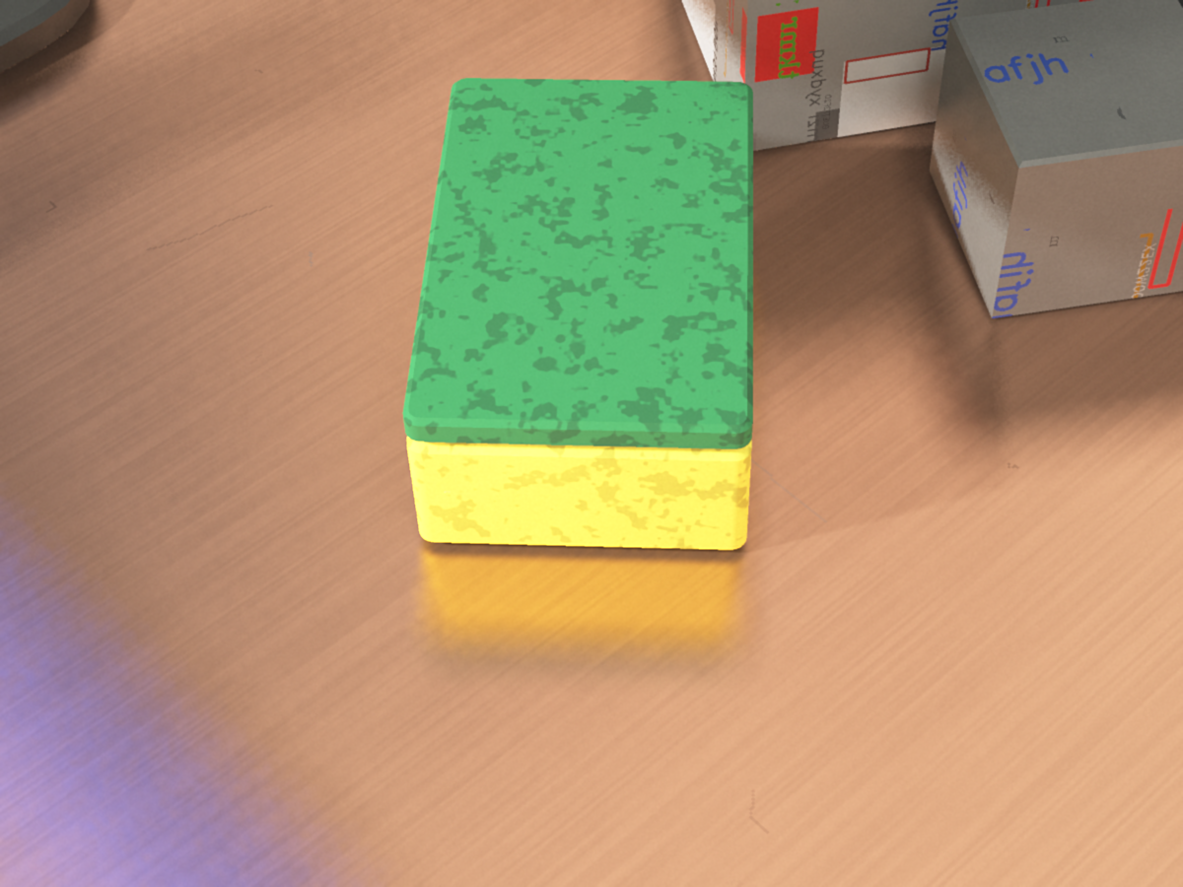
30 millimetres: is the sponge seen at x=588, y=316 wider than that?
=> yes
